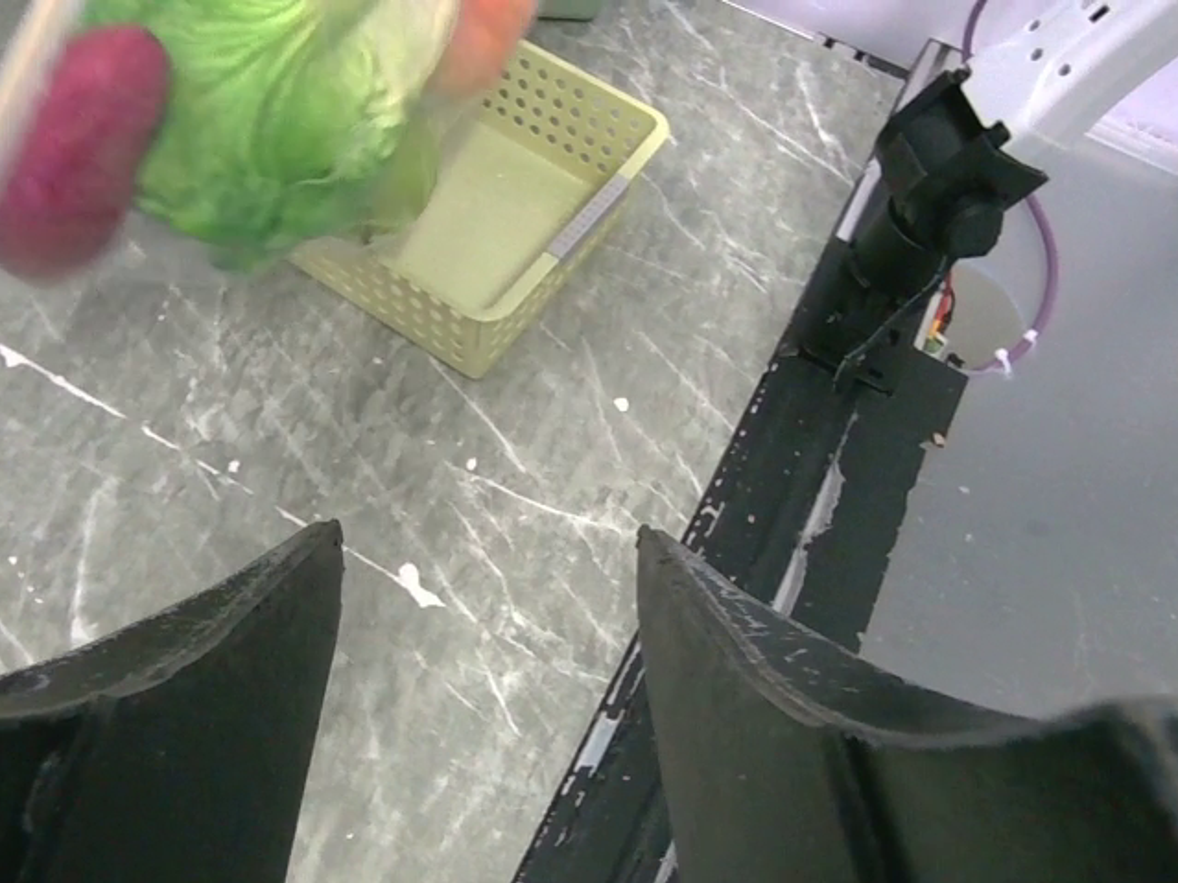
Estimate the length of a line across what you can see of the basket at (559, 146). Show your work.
Real size ≈ 22.0 cm
Edges: (382, 322), (598, 79)
Size in the image = √((598 − 382)² + (322 − 79)²) = 325 px
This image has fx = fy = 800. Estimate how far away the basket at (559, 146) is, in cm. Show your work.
Depth = focal length × real size ÷ size in the image = 800 × 22.0 ÷ 325 = 54.2 cm
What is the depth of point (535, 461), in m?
0.497
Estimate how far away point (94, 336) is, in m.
0.509
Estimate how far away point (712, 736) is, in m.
0.089
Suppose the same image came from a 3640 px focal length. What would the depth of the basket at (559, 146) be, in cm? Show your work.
Depth = focal length × real size ÷ size in the image = 3640 × 22.0 ÷ 325 = 246.4 cm
